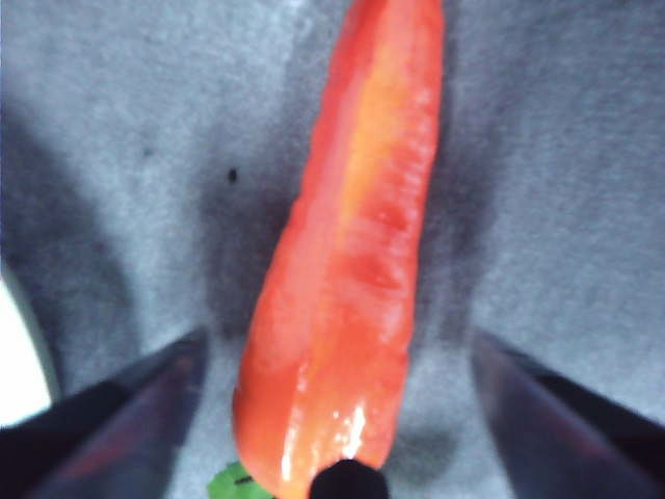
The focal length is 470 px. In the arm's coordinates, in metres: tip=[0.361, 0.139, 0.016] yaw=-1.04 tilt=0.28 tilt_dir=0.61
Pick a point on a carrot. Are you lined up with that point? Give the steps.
Carrot: pixel (348, 251)
Where the gripper would land: (340, 338)
Offset right in the image: about 0.002 m
Offset up in the image: about 0.028 m
Image right, in the arm's axes = (cos(yaw), sin(yaw)) = (cos(-1.04), sin(-1.04)) = (0.506, -0.862)
Image up, in the arm's axes = (-sin(yaw), cos(yaw)) = (0.862, 0.506)
Move = offset right * image right + offset up * image up = 0.002 * (0.506, -0.862) + 0.028 * (0.862, 0.506) = (0.025, 0.012) m
New position = tip + move = (0.361, 0.139) + (0.025, 0.012) = (0.386, 0.151) m
Distance to move = sqrt(0.025^2 + 0.012^2) = 0.028 m
Lined up (within 0.02 m)? 0.028 >= 0.02, so no
